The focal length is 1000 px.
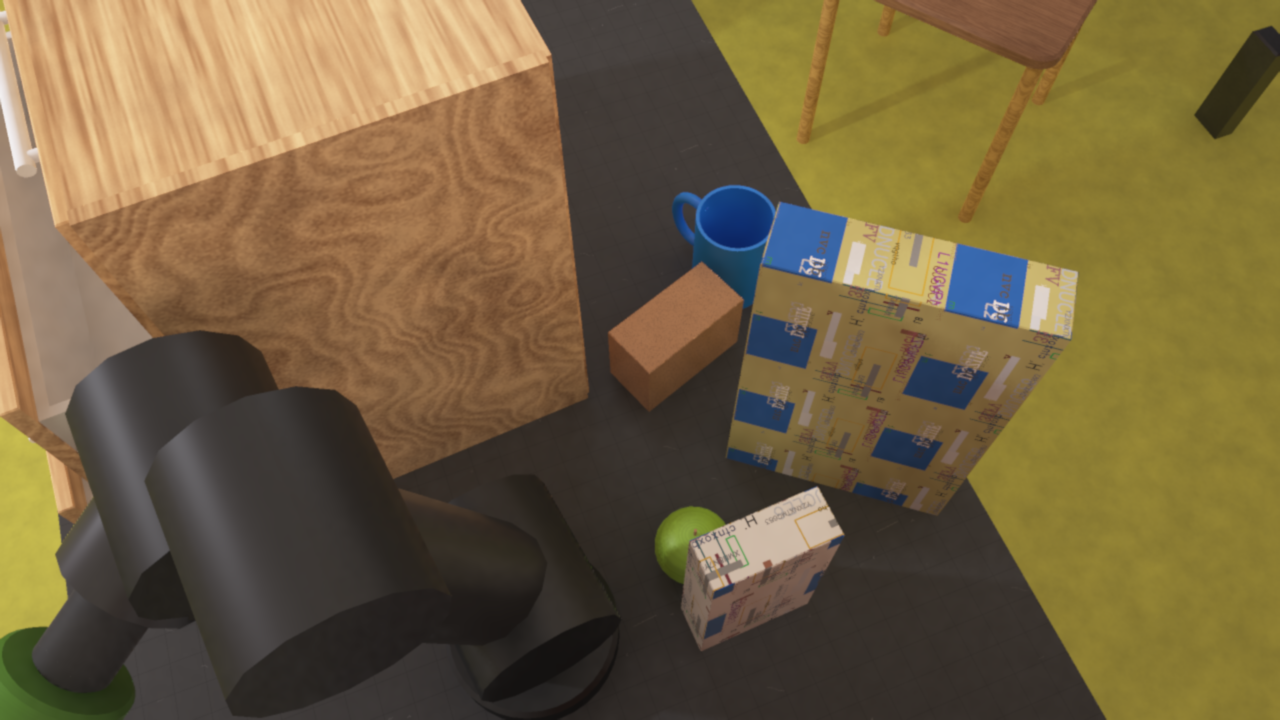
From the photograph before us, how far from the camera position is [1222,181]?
210.4 centimetres

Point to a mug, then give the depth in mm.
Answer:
(731, 228), 967 mm

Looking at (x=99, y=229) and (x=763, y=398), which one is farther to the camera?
(x=763, y=398)

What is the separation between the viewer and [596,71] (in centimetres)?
111.6

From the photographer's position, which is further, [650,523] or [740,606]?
[650,523]

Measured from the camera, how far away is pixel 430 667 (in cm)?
81.1

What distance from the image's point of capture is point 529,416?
904 mm

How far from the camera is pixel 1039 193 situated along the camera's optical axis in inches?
82.36

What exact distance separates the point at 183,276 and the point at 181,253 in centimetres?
2.0

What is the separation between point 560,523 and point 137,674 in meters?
0.40

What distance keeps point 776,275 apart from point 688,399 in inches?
12.30

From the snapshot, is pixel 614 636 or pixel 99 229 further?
pixel 614 636

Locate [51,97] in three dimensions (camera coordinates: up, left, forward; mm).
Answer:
(142, 319, 543)

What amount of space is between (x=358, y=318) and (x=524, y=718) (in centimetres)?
33.0

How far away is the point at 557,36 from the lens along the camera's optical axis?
1.14 metres

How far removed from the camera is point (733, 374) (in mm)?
935

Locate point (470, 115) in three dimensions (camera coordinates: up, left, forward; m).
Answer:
(0.137, 0.095, 0.561)

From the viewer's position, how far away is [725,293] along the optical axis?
88.7 centimetres
